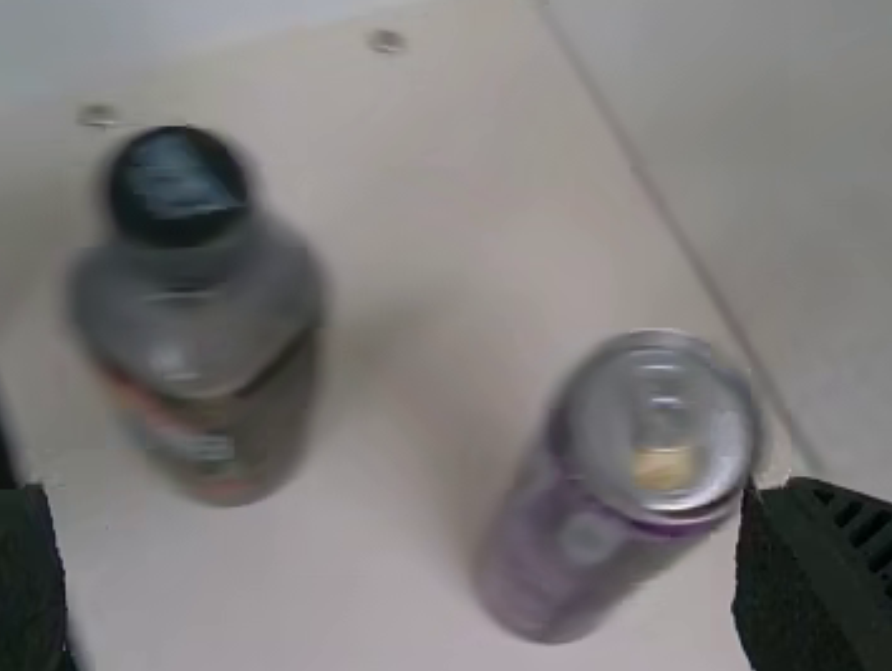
Question: width check, the bottle at (197, 311) vs 50 mm: is it wider
Reply YES or NO.
Answer: YES

